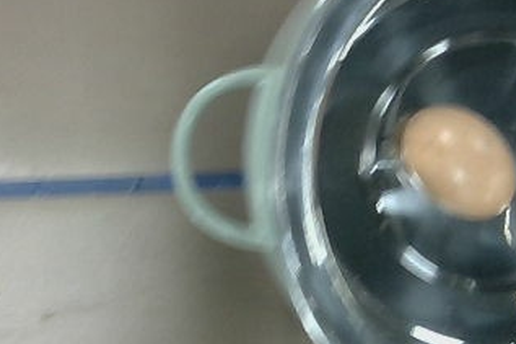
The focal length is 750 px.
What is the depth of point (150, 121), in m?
0.409
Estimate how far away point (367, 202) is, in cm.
37.5
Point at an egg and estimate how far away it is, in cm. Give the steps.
Pixel: (456, 154)
Edge pixels: (422, 109), (501, 211)
Span in the image = sqrt((501 - 422)^2 + (211 - 109)^2) = 129 px
Real span ≈ 5.9 cm
Depth = focal length * real span / span in the image = 750 * 5.9 / 129 = 34.3 cm
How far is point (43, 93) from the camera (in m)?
0.405
